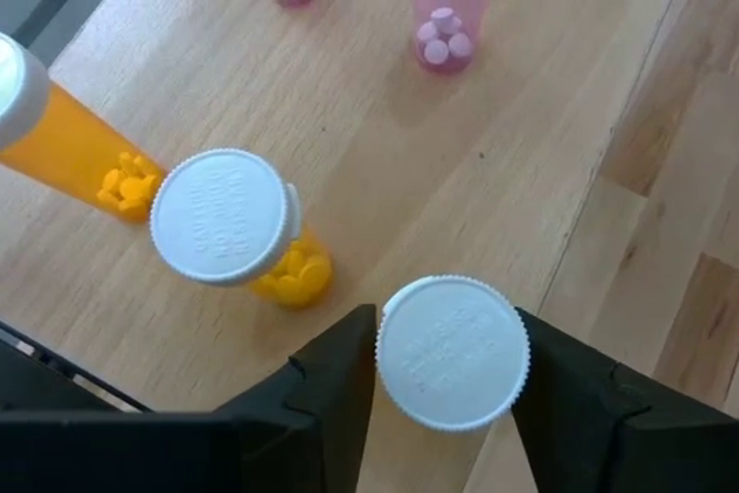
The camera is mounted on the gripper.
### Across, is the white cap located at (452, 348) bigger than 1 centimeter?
Yep.

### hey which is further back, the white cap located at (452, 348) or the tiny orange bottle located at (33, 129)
The tiny orange bottle.

